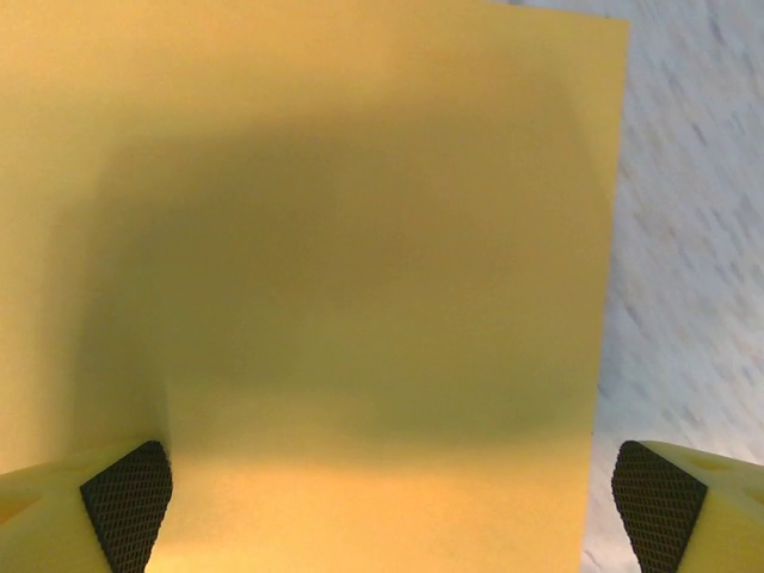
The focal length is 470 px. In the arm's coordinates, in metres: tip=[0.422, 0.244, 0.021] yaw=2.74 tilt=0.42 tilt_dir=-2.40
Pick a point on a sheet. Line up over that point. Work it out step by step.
Sheet: pixel (334, 275)
Spot straight below the gripper: (381, 444)
Gap right in the image ≈ -0.010 m
Gap up in the image ≈ 0.038 m
Image right, in the arm's axes = (cos(yaw), sin(yaw)) = (cos(2.74), sin(2.74)) = (-0.920, 0.391)
Image up, in the arm's axes = (-sin(yaw), cos(yaw)) = (-0.391, -0.920)
Move = gap right × image right + gap up × image up = -0.010 × (-0.920, 0.391) + 0.038 × (-0.391, -0.920) = (-0.006, -0.039) m
Target = tip + move = (0.422, 0.244) + (-0.006, -0.039) = (0.416, 0.205) m
Length of the move = √((-0.006)² + (-0.039)²) = 0.039 m
Already lined up (within 0.02 m)? 0.039 ≥ 0.02, so no
